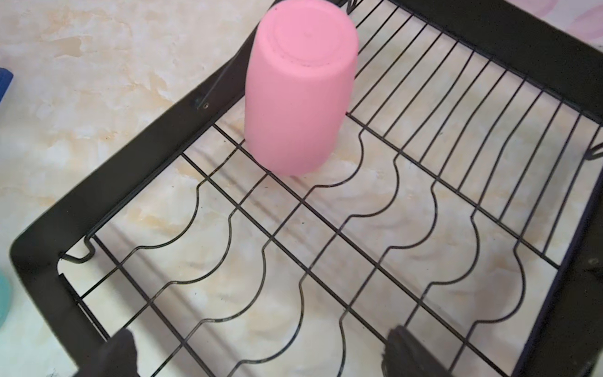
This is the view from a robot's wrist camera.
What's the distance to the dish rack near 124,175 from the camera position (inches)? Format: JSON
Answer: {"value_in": 8.3}
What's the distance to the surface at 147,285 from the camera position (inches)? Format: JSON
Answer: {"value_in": 9.1}
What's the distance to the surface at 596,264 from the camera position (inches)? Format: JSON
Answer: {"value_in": 9.3}
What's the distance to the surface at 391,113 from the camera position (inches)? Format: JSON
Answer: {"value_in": 12.3}
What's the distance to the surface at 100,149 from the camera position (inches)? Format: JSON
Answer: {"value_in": 10.4}
